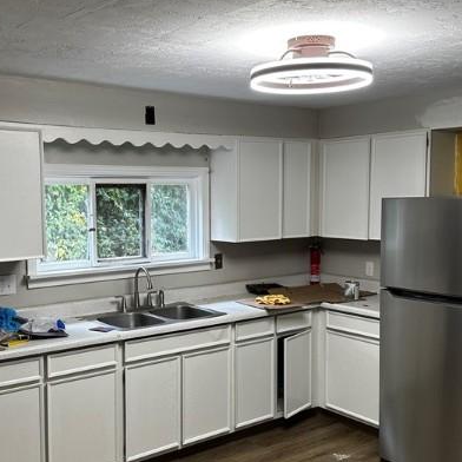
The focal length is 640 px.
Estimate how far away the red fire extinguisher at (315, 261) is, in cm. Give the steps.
Endpoints: (315, 238), (315, 283)
Real size ~ 36.2 cm
Apparent size = 283 - 238 = 45 px
Distance = focal length * real size / apparent size = 640 * 36.2 / 45 = 514.8 cm
